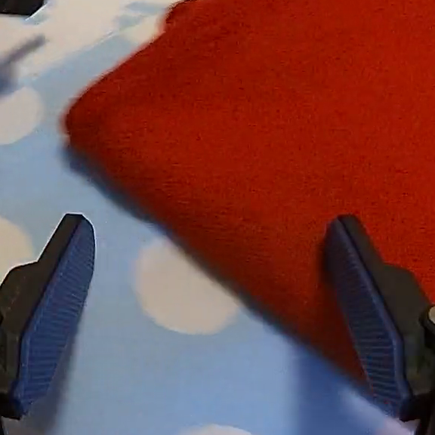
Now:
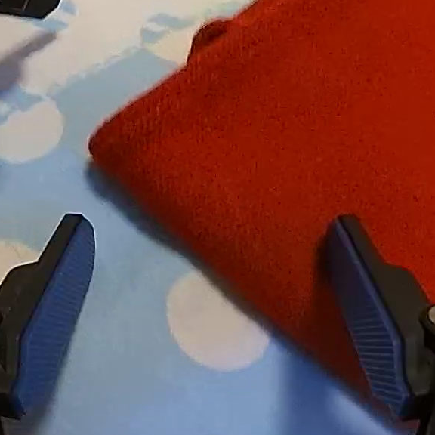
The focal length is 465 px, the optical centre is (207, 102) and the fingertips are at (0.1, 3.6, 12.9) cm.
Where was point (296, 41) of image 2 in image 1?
[267, 16]
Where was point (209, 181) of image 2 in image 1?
[177, 154]
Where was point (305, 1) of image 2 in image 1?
out of view
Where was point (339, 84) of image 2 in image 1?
[314, 58]
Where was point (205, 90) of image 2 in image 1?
[174, 66]
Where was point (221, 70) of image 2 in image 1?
[190, 47]
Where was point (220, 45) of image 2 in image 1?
[187, 22]
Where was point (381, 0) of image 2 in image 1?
out of view
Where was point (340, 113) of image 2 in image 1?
[317, 87]
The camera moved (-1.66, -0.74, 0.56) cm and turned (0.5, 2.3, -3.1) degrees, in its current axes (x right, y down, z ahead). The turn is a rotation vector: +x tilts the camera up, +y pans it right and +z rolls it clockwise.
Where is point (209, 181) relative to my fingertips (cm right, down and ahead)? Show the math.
In image 1: (177, 154)
Lens distortion: small
Corrected for the turn = (177, 154) rotated by (-0.5, -2.3, 3.1) degrees = (155, 156)
Parallax in x = 155 - 209 = -54 px
Pixels from centre = 155 - 207 = -52 px
Depth = (focal length · move right - pixels from centre · move ahead) / parallax = (465 · (-1.66) - (-52) · 0.56) / (-54) = (-771.9 - (-29.12)) / (-54) = -742.78 / (-54) = 13.8 cm
Right of the camera = (x - centre x) · depth / focal length = (209 - 207) · 13.8 / 465 = 0.1 cm
Down from the camera = (y - centre y) · depth / focal length = (181 - 102) · 13.8 / 465 = 2.3 cm
From the fingertips = (right, down, depth) - fingertips = (0.1, 2.3, 13.8) - (0.1, 3.6, 12.9) = (0.0, -1.3, 0.9) cm
Between the fingers? maybe
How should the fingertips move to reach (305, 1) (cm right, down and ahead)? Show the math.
In image 1: out of view, so can't triangulate
Depth ≈ 17.0 cm
Right of the camera ≈ 3.7 cm
Down from the camera ≈ -3.8 cm
From the fingertips = (right, down, depth) - fingertips = (3.7, -3.8, 17.0) - (0.1, 3.6, 12.9) = (3.6, -7.4, 4.1) cm
Between the fingers? no
